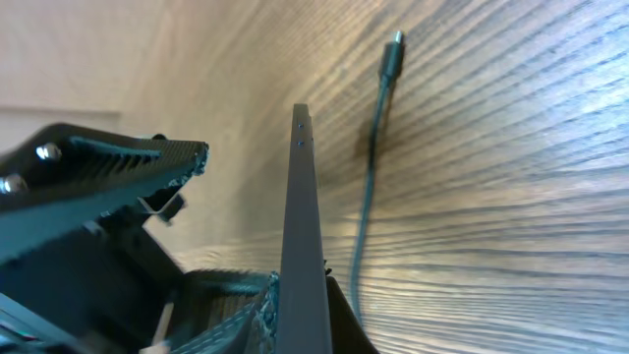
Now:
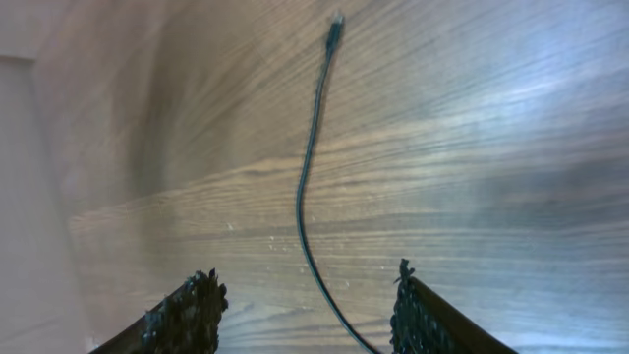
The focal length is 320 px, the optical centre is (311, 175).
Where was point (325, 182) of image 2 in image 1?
[387, 260]
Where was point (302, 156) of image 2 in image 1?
[355, 222]
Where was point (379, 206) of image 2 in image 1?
[472, 307]
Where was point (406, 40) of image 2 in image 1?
[504, 55]
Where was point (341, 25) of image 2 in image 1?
[399, 45]
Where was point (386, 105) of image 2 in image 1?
[476, 155]
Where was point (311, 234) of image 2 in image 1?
[370, 329]
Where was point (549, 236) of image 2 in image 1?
out of view
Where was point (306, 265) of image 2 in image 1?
out of view
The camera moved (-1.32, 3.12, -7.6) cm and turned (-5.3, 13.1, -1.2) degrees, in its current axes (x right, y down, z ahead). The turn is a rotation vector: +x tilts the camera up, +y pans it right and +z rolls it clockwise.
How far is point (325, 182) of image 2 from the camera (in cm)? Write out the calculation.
Same point in image 1: (387, 260)
Lens distortion: small
With the camera's turn undone = (387, 260) rotated by (5.3, -13.1, 1.2) degrees = (310, 228)
Disparity in y = 228 - 182 = 46 px
Pixels from centre = 228 - 175 = 53 px
Depth = (focal length * move down - pixels from centre * move ahead) / disparity = (320 * 3.12 - 53 * (-7.6)) / 46 = (998.4 - (-402.8)) / 46 = 1401.2 / 46 = 30.5 cm
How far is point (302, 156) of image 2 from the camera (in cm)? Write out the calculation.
Same point in image 1: (355, 222)
Lens distortion: small
With the camera's turn undone = (355, 222) rotated by (5.3, -13.1, 1.2) degrees = (281, 192)
Disparity in y = 192 - 156 = 36 px
Pixels from centre = 192 - 175 = 17 px
Depth = (focal length * move down - pixels from centre * move ahead) / disparity = (320 * 3.12 - 17 * (-7.6)) / 36 = (998.4 - (-129.2)) / 36 = 1127.6 / 36 = 31.3 cm
